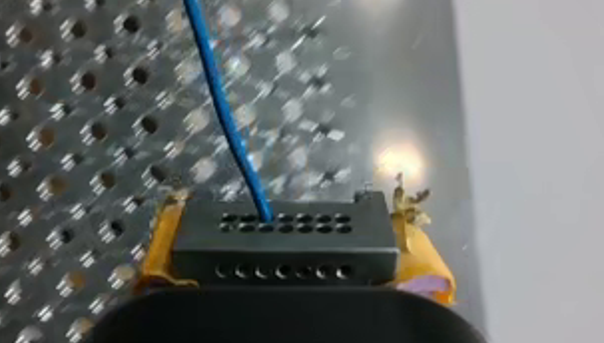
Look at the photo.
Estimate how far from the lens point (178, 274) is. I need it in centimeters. It's 11.0 centimeters away.
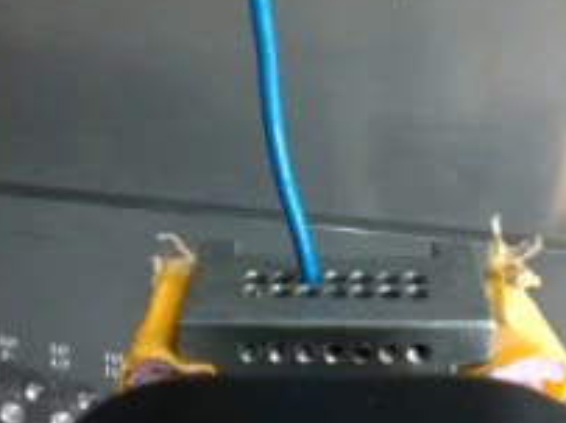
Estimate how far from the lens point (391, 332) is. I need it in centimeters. It's 10.8 centimeters away.
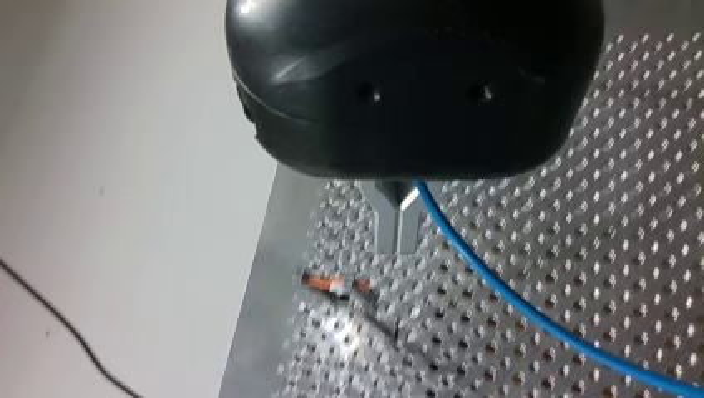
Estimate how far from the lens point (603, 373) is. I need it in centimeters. It's 34.7 centimeters away.
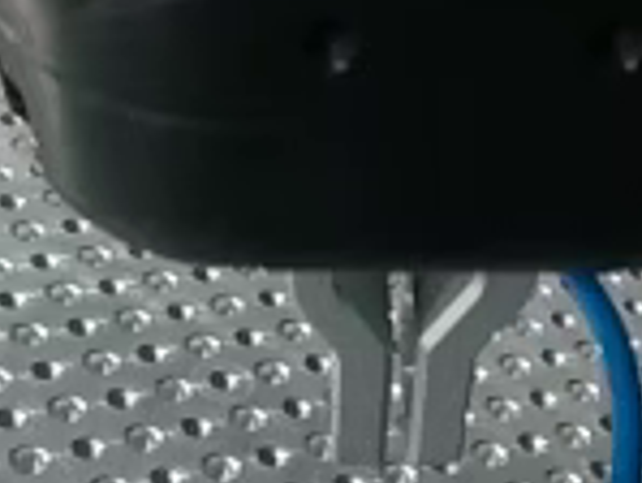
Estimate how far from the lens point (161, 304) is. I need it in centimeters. It's 35.4 centimeters away.
